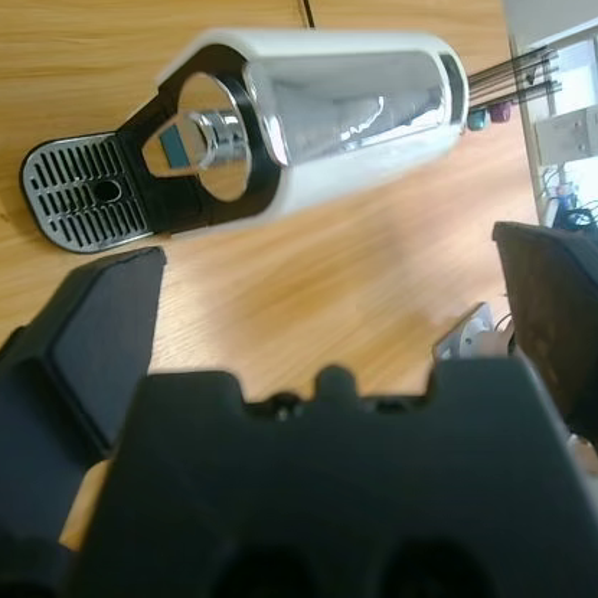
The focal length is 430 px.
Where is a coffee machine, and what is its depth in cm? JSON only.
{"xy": [310, 123], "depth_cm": 22.0}
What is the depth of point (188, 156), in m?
0.22
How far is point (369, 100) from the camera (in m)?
0.25
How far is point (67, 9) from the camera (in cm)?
33.6
